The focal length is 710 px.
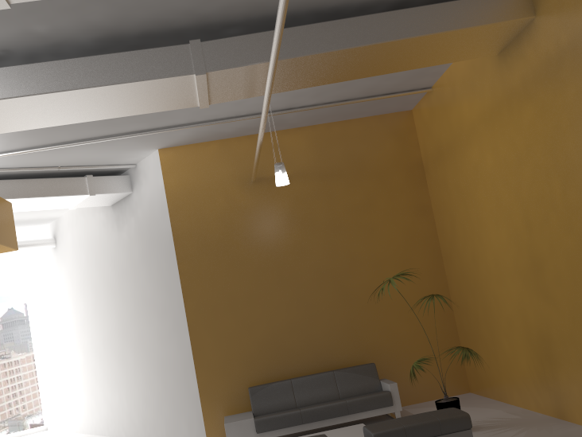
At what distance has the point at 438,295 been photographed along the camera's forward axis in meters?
8.21

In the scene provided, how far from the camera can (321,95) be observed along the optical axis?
31.5ft

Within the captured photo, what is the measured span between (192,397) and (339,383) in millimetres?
2230

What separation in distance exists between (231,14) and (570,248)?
3981 mm

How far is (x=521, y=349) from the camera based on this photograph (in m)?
8.50

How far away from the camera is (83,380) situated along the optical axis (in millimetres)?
14376

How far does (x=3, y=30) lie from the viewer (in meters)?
6.06

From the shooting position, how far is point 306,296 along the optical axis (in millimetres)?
10682

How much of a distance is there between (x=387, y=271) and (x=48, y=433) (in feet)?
31.3

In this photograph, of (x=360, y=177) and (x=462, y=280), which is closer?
(x=462, y=280)

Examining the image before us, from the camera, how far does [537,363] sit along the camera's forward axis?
812 centimetres

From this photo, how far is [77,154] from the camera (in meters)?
10.2

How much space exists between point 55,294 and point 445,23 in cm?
1140

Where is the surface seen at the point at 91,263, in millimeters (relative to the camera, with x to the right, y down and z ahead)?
(-3814, 866, 13483)

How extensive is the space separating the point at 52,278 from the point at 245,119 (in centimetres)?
773

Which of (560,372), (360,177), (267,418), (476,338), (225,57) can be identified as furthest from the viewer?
(360,177)

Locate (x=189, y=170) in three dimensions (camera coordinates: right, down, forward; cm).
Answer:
(-155, -73, 1080)

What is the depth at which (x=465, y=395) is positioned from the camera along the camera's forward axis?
1054cm

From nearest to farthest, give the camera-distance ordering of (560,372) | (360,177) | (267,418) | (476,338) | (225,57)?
(225,57), (560,372), (267,418), (476,338), (360,177)

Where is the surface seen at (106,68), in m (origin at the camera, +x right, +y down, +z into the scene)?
(-1.67, -1.35, 6.44)

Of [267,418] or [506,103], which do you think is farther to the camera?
[267,418]

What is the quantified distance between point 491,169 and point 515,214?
28.7 inches

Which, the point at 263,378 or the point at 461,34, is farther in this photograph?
the point at 263,378
